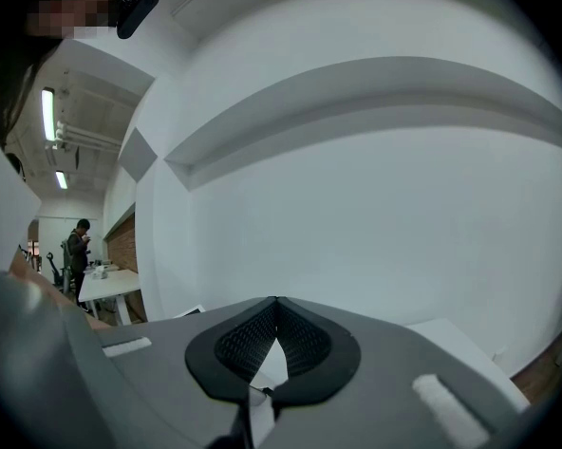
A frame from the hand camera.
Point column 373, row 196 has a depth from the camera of 32.9 centimetres.
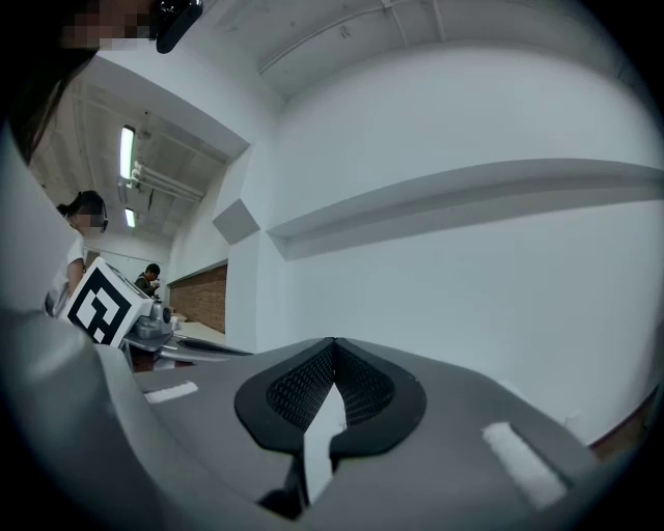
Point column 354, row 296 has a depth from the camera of 59.5 centimetres.
